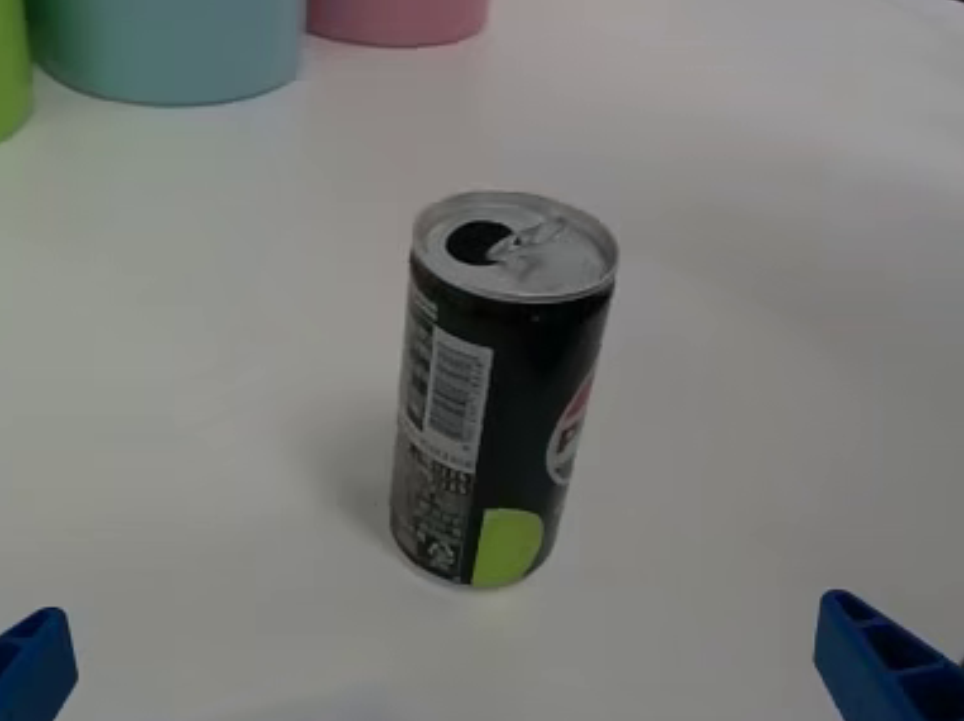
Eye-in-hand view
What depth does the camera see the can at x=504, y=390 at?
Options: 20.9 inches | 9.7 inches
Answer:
9.7 inches
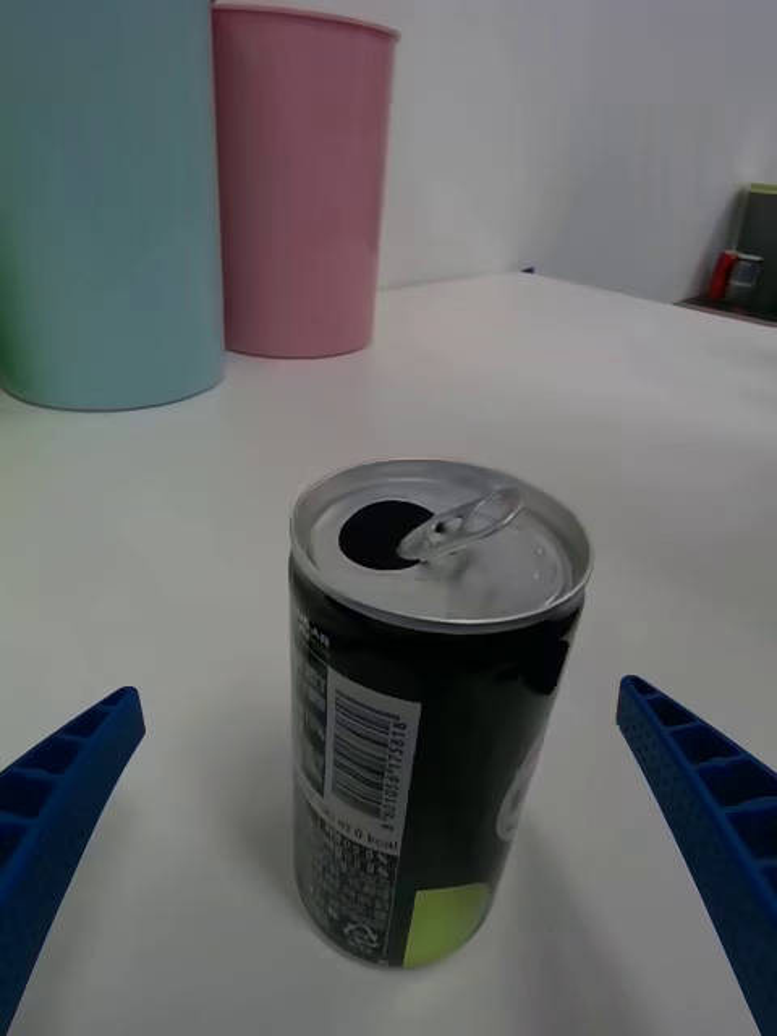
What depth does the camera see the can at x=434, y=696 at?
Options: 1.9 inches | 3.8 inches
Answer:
3.8 inches
